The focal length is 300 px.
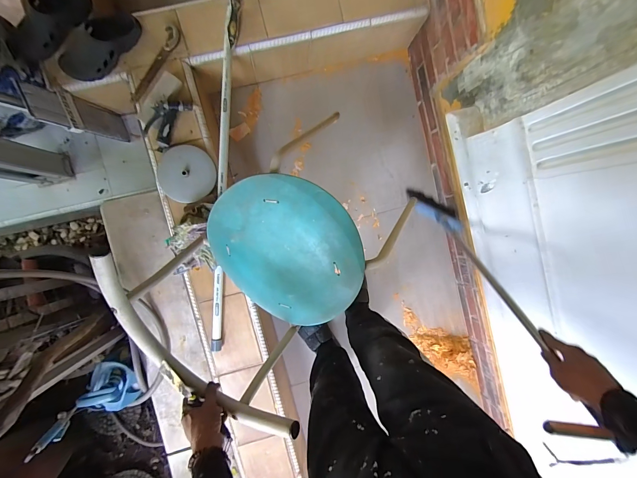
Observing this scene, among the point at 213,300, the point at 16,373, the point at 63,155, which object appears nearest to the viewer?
the point at 16,373

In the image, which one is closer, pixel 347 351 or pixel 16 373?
pixel 16 373

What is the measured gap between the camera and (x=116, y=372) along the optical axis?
98.9 cm

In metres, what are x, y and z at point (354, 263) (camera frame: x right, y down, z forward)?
(0.076, 0.053, 0.643)

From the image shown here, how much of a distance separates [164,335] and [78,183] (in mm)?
649

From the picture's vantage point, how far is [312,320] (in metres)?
0.751

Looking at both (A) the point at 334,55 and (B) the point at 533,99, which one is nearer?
(B) the point at 533,99

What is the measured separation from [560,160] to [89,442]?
6.882ft

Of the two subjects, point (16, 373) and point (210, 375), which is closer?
point (16, 373)

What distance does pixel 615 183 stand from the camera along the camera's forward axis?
0.582 metres

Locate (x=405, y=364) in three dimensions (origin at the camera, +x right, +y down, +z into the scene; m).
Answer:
(0.191, 0.277, 0.662)

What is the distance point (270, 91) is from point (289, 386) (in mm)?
1128

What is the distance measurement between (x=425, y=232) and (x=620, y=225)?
2.030 ft

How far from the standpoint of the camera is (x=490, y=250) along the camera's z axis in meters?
0.876

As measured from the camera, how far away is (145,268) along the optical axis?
1013mm

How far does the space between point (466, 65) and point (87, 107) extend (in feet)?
3.793

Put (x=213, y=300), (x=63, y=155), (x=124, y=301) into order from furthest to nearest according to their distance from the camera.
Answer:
(x=63, y=155) → (x=213, y=300) → (x=124, y=301)

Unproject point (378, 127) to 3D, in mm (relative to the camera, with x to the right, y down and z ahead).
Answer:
(235, -435, 1174)

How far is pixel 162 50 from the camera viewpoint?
88.1cm

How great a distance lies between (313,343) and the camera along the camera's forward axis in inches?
44.65

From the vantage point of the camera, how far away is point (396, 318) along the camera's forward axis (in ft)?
3.969

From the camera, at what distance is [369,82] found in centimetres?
114.0

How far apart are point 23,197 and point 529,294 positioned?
165.7 cm
